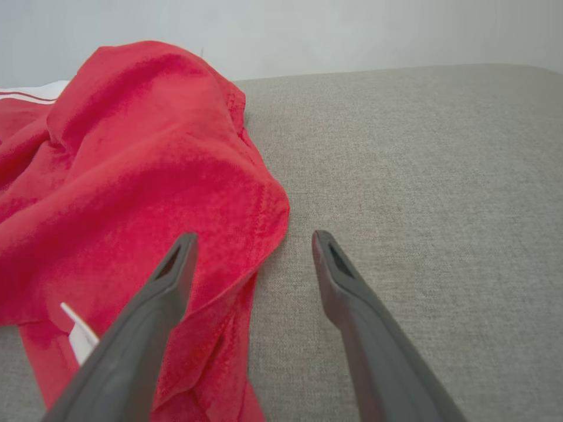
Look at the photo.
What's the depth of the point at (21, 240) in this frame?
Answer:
12.7 cm
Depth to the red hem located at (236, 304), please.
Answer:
12.5 cm
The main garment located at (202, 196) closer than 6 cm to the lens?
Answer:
No
